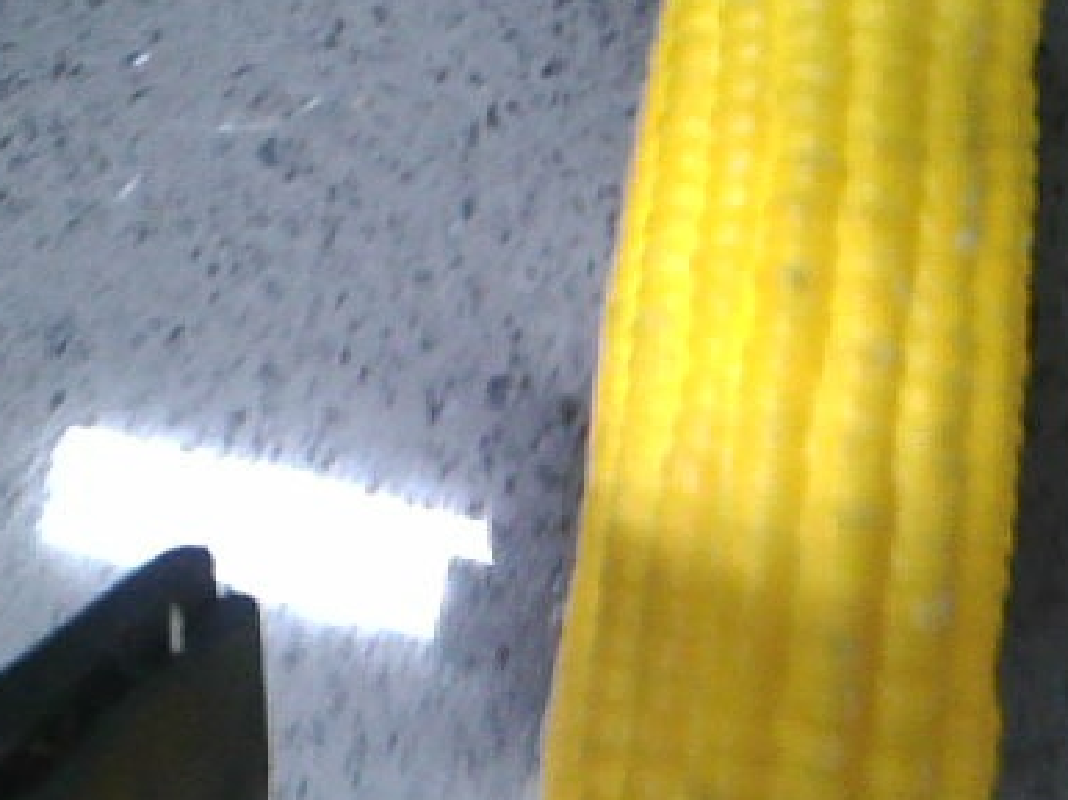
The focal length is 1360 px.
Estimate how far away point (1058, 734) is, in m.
0.180
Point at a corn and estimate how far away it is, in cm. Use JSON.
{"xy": [773, 723], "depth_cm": 13.7}
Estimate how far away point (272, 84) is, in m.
0.198
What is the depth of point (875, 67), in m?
0.148
